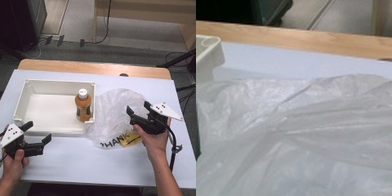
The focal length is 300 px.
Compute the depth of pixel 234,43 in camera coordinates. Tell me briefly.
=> Approximately 45.6 centimeters.
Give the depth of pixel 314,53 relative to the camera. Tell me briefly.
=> Somewhere near 41.0 centimeters.
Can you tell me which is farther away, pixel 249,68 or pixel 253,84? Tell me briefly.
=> Looks like pixel 249,68.
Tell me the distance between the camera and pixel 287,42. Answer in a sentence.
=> I'd estimate 47.8 centimeters.
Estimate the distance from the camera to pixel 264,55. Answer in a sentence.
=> The depth is 41.7 centimeters.
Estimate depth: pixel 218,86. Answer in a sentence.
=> It's 23.6 centimeters away.
